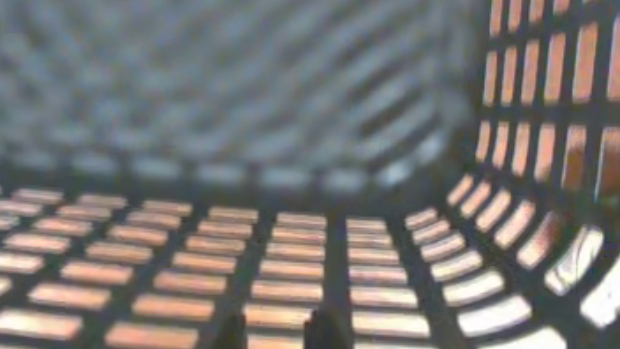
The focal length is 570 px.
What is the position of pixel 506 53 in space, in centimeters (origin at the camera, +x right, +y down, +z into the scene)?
(9.8, -6.1, 28.6)

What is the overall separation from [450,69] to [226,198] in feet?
0.48

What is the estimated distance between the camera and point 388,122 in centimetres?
32.6

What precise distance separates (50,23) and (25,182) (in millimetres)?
95

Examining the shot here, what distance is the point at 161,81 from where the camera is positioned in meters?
0.33

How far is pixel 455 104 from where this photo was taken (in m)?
0.32

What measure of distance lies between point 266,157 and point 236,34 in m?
0.07

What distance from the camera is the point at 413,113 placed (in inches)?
12.79

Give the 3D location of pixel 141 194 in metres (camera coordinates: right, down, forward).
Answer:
(-0.098, 0.011, 0.330)

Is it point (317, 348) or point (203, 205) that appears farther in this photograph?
point (203, 205)

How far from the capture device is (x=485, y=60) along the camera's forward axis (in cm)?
31.5

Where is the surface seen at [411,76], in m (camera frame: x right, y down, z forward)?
(0.057, -0.056, 0.323)

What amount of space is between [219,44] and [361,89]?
0.09 m

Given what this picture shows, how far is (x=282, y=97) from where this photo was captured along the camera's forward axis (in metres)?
0.33

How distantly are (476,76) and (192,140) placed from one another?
165 mm

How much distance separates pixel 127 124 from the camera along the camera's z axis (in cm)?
33.2

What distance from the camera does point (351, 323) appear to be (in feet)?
0.65

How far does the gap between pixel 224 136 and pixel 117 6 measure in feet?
0.33

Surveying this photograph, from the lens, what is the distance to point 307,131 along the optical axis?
32.8cm

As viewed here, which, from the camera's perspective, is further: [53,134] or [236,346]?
[53,134]
